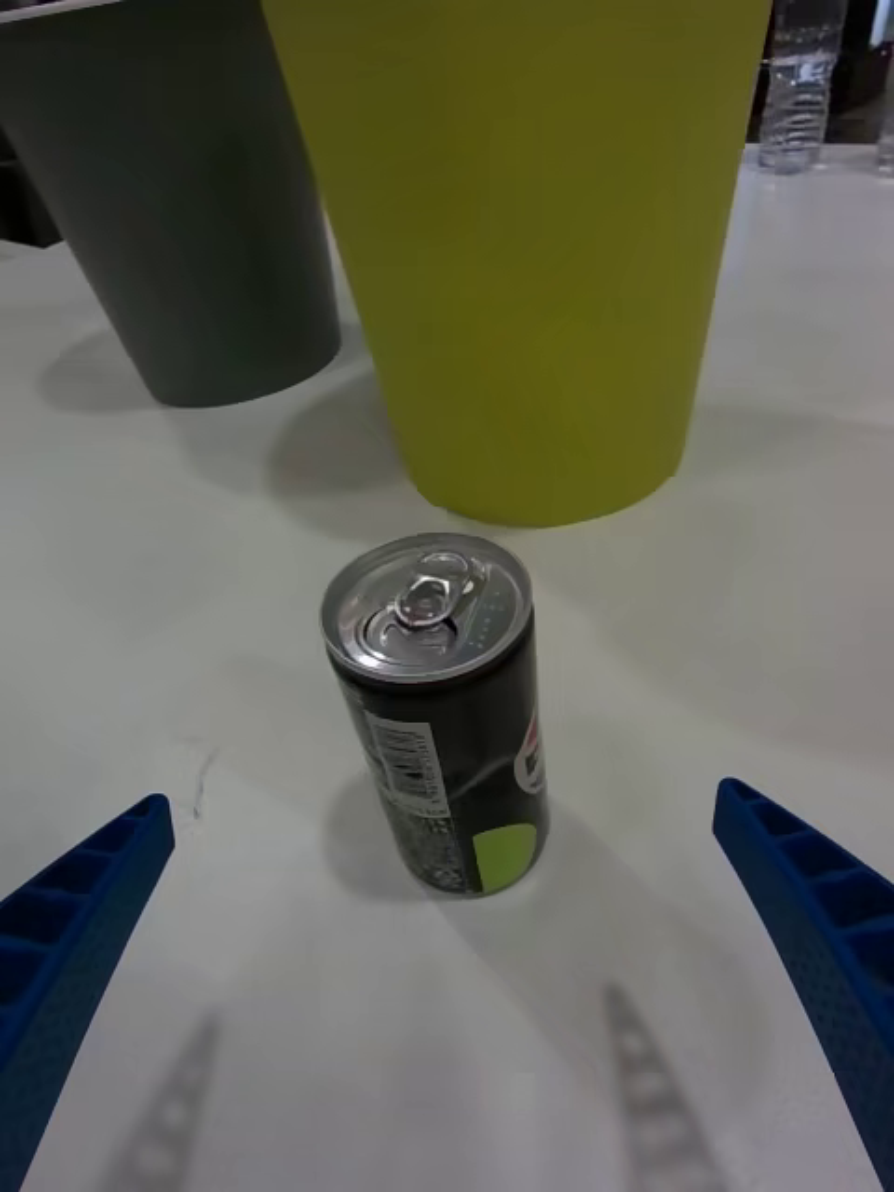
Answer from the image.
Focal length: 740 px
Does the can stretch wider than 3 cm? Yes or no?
yes
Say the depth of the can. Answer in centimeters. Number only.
16.1
